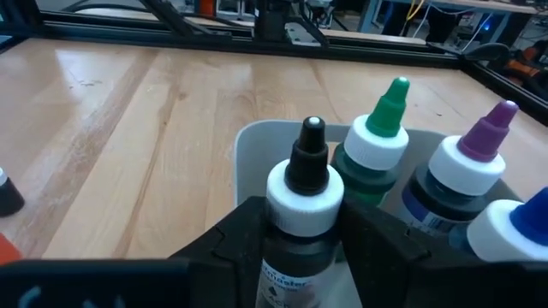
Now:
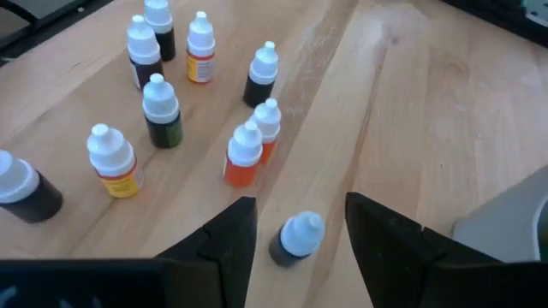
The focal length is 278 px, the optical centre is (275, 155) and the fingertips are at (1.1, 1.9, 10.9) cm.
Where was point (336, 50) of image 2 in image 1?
[117, 124]
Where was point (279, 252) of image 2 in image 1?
out of view
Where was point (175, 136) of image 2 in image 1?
out of view
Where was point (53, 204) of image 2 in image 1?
out of view
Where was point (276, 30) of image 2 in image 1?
[46, 128]
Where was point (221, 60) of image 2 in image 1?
out of view
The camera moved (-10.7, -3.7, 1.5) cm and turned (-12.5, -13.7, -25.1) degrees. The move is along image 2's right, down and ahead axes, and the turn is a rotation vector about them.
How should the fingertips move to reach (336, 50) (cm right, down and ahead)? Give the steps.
Match in image 1: (117, 124)
Lens distortion: small
Without the rotation = (117, 124) rotated by (12.5, 13.7, 25.1) degrees = (226, 17)
Shift in x = 226 − 336 = -110 px
Pixels from centre = 226 − 275 = -49 px
Depth = (focal length × move right − pixels from centre × move ahead) ÷ shift = (278 × (-10.7) − (-49) × 1.5) ÷ (-110) = (-2974.6 − (-73.5)) ÷ (-110) = -2901.1 ÷ (-110) = 26.4 cm
Right of the camera ≈ 5.9 cm
Down from the camera ≈ -10.1 cm
From the fingertips = (right, down, depth) − fingertips = (5.9, -10.1, 26.4) − (1.1, 1.9, 10.9) = (4.8, -12.0, 15.5) cm
If I closed now, would that point be between the fingertips? no
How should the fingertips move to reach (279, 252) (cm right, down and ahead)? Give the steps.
Match in image 1: out of view, so can't triangulate
Estimated depth ≈ 13.4 cm
Right of the camera = (x − centre x) × depth ÷ focal length = (279 − 275) × 13.4 ÷ 278 = 0.2 cm
Down from the camera = (y − centre y) × depth ÷ focal length = (252 − 155) × 13.4 ÷ 278 = 4.7 cm
From the fingertips = (right, down, depth) − fingertips = (0.2, 4.7, 13.4) − (1.1, 1.9, 10.9) = (-0.9, 2.8, 2.5) cm
If I closed now, would that point be between the fingertips? no
